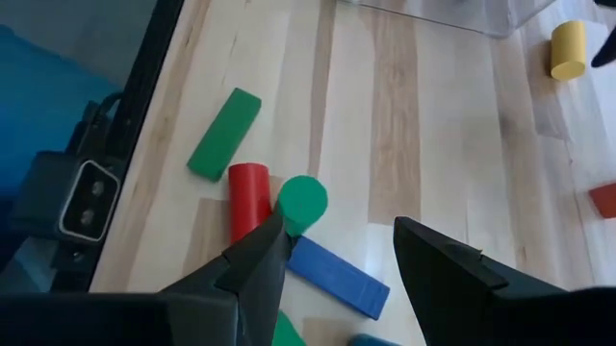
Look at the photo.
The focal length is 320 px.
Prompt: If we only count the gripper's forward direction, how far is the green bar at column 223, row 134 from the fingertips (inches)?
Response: 5.4

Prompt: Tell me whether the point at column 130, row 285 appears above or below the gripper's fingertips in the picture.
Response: below

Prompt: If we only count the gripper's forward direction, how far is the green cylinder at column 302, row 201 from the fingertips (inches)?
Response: 2.8

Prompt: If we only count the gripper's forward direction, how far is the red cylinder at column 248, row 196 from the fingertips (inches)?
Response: 3.8

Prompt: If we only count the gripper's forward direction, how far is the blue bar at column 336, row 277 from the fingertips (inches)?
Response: 3.2

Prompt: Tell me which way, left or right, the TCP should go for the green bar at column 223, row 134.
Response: left

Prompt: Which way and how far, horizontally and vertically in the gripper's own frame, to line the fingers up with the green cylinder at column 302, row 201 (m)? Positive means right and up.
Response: [-0.017, -0.024]

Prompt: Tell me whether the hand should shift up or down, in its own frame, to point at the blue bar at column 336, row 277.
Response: down

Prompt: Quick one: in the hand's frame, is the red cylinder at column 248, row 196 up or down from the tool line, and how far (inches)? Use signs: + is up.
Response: -1.3

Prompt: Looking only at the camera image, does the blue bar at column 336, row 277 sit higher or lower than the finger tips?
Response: lower

